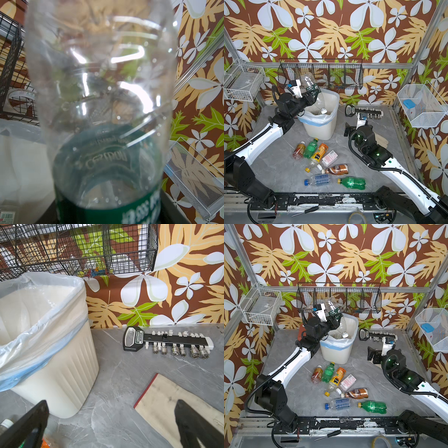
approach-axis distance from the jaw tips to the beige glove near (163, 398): 0.175 m
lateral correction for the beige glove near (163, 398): Right
